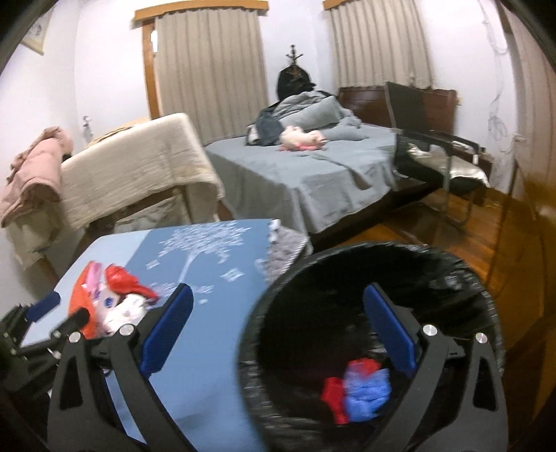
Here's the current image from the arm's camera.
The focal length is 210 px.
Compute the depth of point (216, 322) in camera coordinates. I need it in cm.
Point (216, 322) sits about 25.8 centimetres away.
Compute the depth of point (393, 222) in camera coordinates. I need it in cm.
Point (393, 222) sits about 125.3 centimetres away.
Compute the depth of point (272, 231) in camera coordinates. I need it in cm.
Point (272, 231) sits about 46.3 centimetres away.
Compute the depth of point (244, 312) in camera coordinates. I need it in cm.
Point (244, 312) sits about 27.2 centimetres away.
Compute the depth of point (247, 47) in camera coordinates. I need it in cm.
Point (247, 47) sits about 207.4 centimetres away.
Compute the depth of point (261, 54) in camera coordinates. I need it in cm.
Point (261, 54) sits about 221.9 centimetres away.
